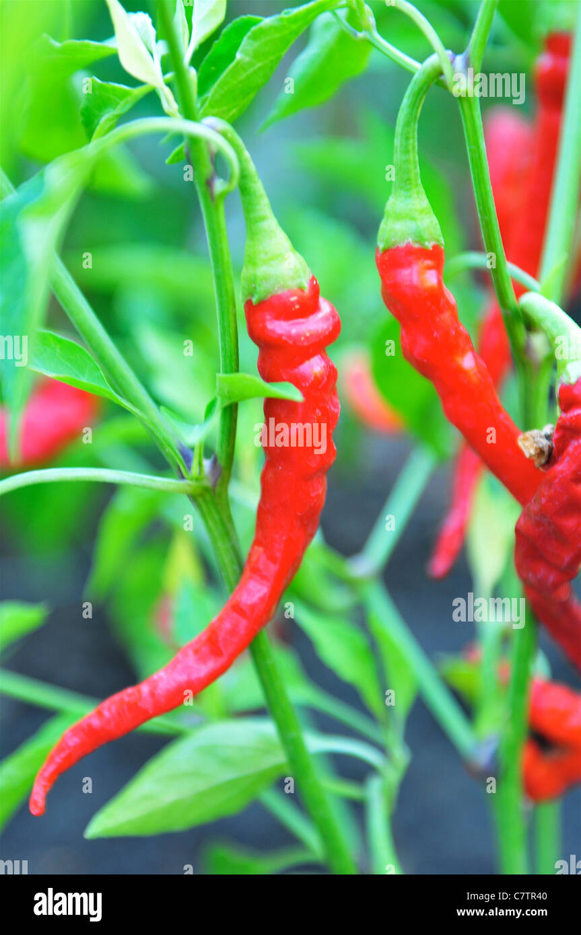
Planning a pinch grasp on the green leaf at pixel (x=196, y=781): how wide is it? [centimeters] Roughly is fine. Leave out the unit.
2
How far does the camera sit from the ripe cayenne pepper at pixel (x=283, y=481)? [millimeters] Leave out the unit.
281
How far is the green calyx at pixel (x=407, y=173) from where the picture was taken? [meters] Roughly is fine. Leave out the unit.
0.27
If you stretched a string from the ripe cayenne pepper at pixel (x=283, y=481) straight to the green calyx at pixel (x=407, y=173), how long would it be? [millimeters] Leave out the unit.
65
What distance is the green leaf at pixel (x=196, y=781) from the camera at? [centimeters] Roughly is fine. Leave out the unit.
33
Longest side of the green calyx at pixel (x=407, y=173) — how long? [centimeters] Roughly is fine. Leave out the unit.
4
